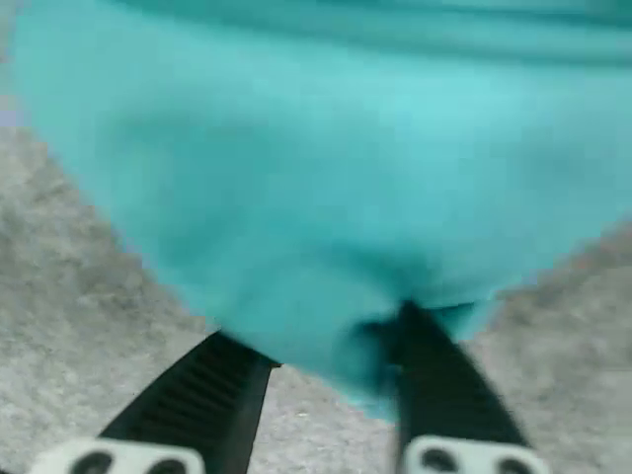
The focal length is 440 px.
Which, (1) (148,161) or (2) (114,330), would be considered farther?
(2) (114,330)

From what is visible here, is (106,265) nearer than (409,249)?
No

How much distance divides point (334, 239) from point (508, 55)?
0.183 ft

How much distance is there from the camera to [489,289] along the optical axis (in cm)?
12.2

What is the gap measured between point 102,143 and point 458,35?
0.081 m

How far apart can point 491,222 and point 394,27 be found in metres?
0.051

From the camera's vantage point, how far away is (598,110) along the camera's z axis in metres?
0.095

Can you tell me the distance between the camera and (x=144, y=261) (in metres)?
0.135

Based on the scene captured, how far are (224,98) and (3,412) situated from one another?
0.174 metres

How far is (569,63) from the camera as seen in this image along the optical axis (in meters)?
0.092

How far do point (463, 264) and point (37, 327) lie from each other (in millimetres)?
142

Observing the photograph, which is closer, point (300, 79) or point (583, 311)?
point (300, 79)

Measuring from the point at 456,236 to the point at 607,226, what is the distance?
0.039 meters

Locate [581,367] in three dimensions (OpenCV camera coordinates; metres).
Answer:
(0.086, 0.044, 0.151)

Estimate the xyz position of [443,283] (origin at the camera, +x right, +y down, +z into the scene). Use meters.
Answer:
(0.032, 0.012, 0.119)

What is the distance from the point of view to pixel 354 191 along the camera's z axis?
106 mm

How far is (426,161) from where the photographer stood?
103mm

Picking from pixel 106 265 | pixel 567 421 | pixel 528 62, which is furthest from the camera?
pixel 567 421

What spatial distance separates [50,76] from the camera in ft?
0.310

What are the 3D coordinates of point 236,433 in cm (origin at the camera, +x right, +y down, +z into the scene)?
(-1.7, 3.7, 8.6)

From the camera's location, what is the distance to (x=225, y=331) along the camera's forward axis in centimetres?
11.5

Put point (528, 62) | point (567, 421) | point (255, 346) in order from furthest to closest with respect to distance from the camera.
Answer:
1. point (567, 421)
2. point (255, 346)
3. point (528, 62)

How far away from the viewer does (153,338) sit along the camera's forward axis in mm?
154
